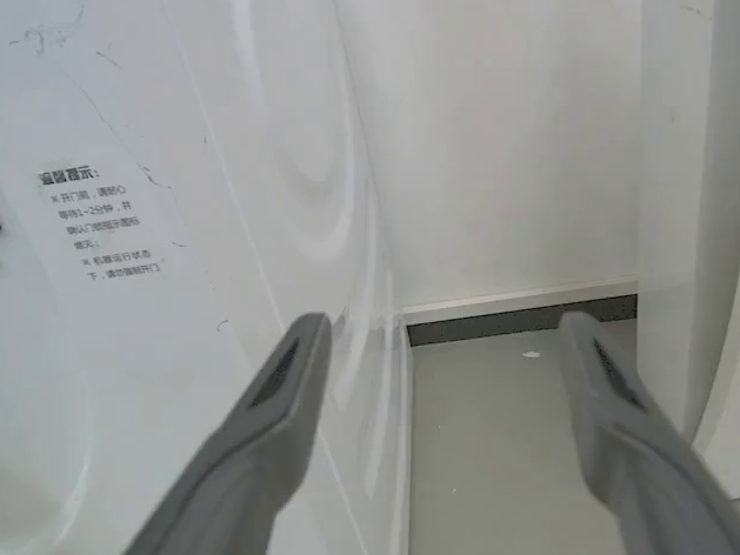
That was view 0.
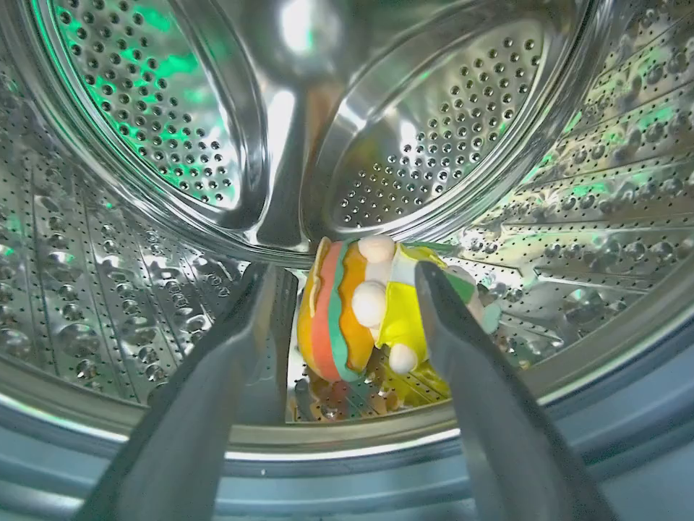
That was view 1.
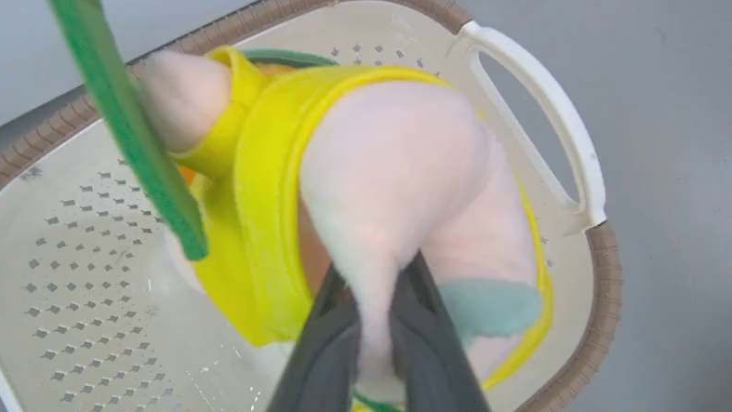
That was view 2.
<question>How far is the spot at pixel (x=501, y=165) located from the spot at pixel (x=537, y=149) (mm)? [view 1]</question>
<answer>Somewhere around 40 mm.</answer>
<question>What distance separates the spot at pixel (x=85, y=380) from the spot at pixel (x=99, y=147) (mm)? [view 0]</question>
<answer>It's about 115 mm.</answer>
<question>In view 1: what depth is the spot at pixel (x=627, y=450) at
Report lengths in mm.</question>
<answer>About 112 mm.</answer>
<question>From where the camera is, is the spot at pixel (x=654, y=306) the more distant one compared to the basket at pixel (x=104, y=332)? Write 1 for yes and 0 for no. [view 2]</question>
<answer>1</answer>
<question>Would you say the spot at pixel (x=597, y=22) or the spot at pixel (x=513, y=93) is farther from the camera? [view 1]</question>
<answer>That would be the spot at pixel (x=513, y=93).</answer>
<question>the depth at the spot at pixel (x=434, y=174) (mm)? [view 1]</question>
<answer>Its depth is about 415 mm.</answer>
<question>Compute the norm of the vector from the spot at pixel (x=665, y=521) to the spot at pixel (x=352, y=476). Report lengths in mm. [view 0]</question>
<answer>Around 367 mm, point to point.</answer>
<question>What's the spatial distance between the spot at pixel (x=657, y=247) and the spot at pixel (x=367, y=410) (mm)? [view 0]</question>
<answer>Best guess: 321 mm.</answer>
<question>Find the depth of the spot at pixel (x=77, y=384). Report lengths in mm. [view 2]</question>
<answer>The camera is 257 mm from the spot at pixel (x=77, y=384).</answer>
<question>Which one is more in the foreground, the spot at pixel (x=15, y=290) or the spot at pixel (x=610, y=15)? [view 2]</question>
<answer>The spot at pixel (x=15, y=290) is the nearer one.</answer>
